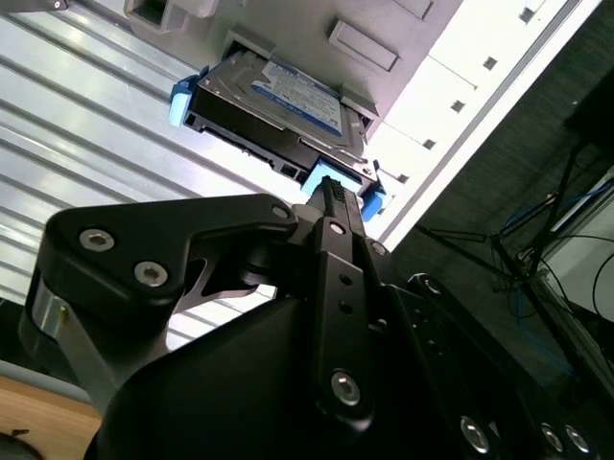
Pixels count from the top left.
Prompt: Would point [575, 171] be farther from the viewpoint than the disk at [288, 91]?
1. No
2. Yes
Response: 2. Yes

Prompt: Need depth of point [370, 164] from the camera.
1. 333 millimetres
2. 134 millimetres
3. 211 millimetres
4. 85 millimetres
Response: 3. 211 millimetres

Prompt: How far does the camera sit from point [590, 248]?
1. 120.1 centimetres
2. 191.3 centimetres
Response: 1. 120.1 centimetres

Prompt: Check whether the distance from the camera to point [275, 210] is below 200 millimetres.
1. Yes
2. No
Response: 1. Yes

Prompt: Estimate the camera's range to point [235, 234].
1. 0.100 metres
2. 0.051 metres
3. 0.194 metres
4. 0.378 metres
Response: 1. 0.100 metres

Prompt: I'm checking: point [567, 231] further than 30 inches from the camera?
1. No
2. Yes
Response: 2. Yes

